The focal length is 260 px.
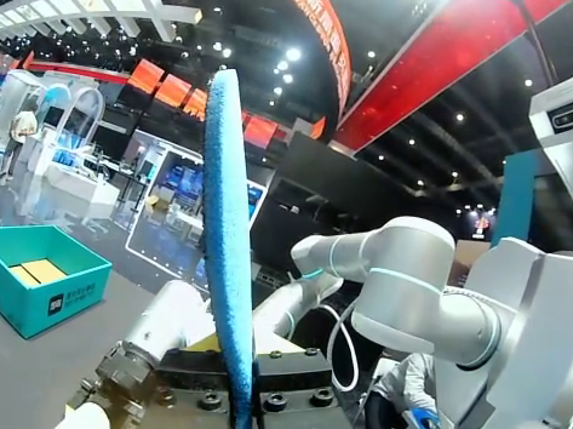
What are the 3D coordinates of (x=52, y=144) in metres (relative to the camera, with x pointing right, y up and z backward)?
(-4.524, 1.527, -3.348)

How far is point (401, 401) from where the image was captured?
39.45 inches

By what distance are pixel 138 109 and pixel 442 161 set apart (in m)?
8.039

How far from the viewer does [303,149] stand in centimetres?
234.4

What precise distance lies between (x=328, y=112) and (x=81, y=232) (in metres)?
5.757

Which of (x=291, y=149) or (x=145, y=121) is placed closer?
(x=291, y=149)

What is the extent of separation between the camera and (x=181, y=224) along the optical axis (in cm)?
541.1

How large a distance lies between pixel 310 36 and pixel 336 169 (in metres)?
3.497

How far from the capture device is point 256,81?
6.008 meters

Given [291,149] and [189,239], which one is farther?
[189,239]

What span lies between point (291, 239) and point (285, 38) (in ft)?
13.972

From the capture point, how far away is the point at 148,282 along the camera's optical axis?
2781 millimetres

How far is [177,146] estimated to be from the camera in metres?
5.919

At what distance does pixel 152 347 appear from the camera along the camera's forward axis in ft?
1.133

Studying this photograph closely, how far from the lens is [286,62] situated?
16.434 ft

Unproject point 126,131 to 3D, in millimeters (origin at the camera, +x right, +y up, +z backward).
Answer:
(-4021, 2238, -5430)

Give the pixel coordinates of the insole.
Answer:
(224, 247)

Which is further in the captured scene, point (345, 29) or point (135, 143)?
point (135, 143)
